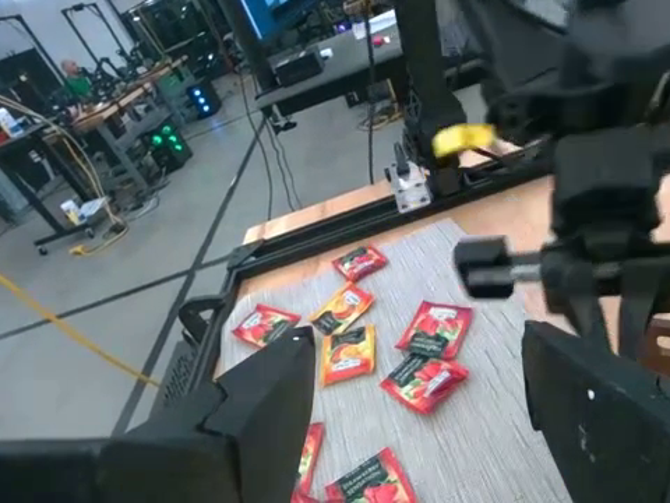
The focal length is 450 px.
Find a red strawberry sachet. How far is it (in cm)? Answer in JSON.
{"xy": [432, 337], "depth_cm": 47.7}
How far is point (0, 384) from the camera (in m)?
2.481
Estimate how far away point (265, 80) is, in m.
1.119
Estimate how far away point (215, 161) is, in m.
4.412
